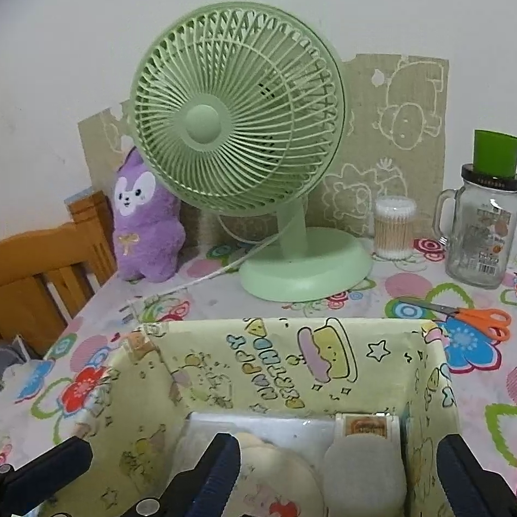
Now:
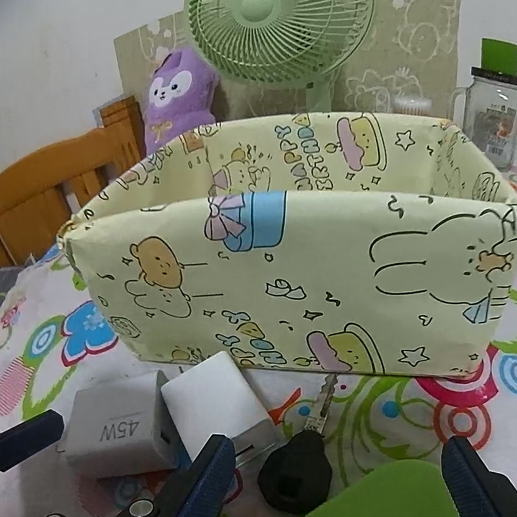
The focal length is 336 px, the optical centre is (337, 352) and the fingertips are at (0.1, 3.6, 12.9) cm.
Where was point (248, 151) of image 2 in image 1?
[202, 358]
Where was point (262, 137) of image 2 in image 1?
[215, 346]
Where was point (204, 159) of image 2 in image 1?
[158, 361]
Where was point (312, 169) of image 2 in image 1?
[275, 379]
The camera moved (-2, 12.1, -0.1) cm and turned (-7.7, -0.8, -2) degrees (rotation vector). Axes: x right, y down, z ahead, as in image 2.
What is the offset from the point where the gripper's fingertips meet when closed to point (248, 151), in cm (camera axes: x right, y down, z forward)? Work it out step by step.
Match in image 1: (202, 358)
Lens distortion: too large to triangulate
Depth ~ 20.8 cm
Right of the camera ~ -6.6 cm
Down from the camera ~ -14.8 cm
Offset = (right, down, depth) - fingertips = (-6.6, -14.8, 20.8) - (0.1, 3.6, 12.9) = (-6.7, -18.4, 7.9) cm
Would the fingertips close on that exact spot? no
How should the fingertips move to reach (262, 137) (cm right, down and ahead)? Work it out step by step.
Match in image 1: (215, 346)
Lens distortion: too large to triangulate
Depth ~ 20.1 cm
Right of the camera ~ -5.4 cm
Down from the camera ~ -15.4 cm
Offset = (right, down, depth) - fingertips = (-5.4, -15.4, 20.1) - (0.1, 3.6, 12.9) = (-5.5, -19.0, 7.2) cm
Would the fingertips close on that exact spot? no
